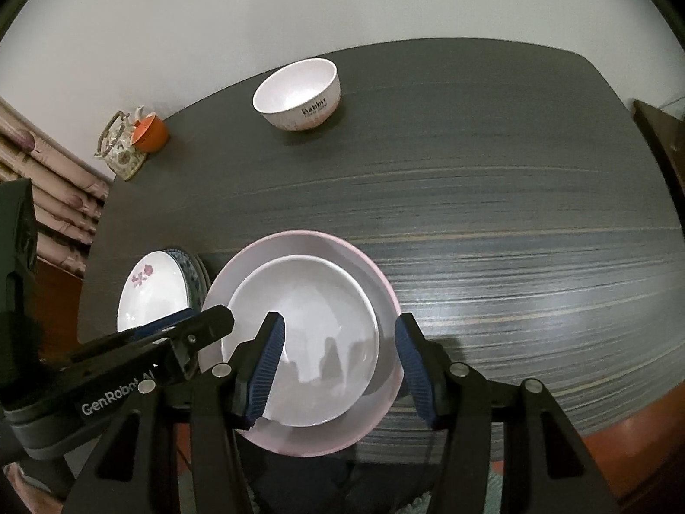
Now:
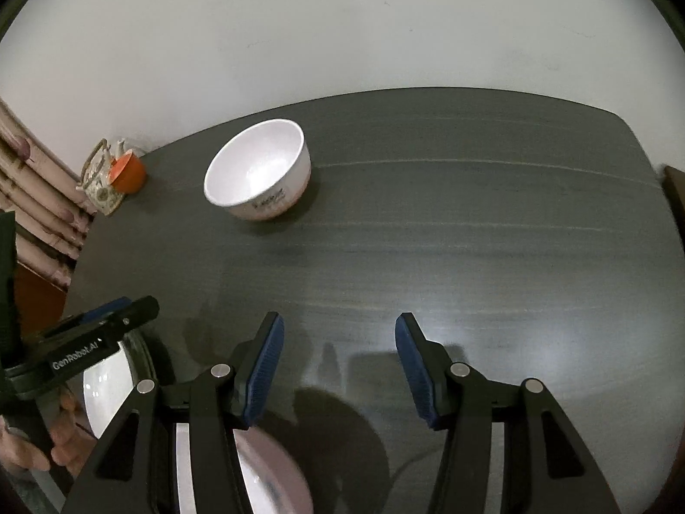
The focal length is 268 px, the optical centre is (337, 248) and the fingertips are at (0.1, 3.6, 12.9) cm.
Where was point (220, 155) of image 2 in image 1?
[263, 85]
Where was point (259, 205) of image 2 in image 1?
[307, 110]
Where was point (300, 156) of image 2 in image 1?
[335, 78]
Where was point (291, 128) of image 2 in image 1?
[324, 63]
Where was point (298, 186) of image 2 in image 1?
[333, 101]
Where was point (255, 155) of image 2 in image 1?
[296, 82]
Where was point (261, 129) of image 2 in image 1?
[297, 66]
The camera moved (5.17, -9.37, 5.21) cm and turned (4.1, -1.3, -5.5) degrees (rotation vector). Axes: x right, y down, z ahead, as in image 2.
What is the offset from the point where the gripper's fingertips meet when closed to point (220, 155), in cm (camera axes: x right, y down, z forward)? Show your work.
Match in image 1: (263, 85)
Lens distortion: noticeable, but triangulation still works here
Corrected for the turn = (263, 85) rotated by (-4.1, 1.3, 5.5) degrees = (287, 105)
Parallax in x = 287 - 220 = 67 px
Pixels from centre = 287 - 337 = -50 px
Depth = (focal length · move right - pixels from centre · move ahead) / parallax = (268 · 5.17 - (-50) · 5.21) / 67 = (1385.56 - (-260.5)) / 67 = 1646.06 / 67 = 24.6 cm
Right of the camera ≈ -12.1 cm
Down from the camera ≈ -9.6 cm
Offset = (right, down, depth) - fingertips = (-12.1, -9.6, 24.6) - (0.1, 3.6, 12.9) = (-12.2, -13.2, 11.7) cm
Between the fingers? no
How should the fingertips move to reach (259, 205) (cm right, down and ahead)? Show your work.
Match in image 1: (307, 110)
Lens distortion: too large to triangulate
Depth ≈ 21.3 cm
Right of the camera ≈ -6.4 cm
Down from the camera ≈ -3.5 cm
Offset = (right, down, depth) - fingertips = (-6.4, -3.5, 21.3) - (0.1, 3.6, 12.9) = (-6.5, -7.1, 8.4) cm
Between the fingers? no
